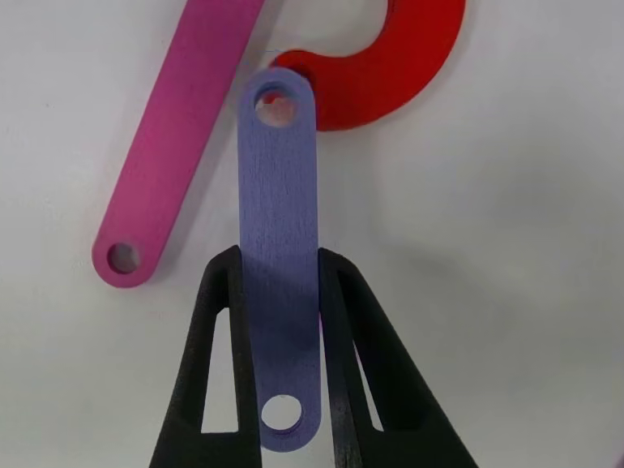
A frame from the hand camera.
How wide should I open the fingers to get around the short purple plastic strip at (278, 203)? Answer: 0.7 in
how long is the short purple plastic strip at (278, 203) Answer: 3.4 in
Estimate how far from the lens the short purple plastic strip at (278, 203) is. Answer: 4.6 in
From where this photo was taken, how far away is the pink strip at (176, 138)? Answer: 5.5 in
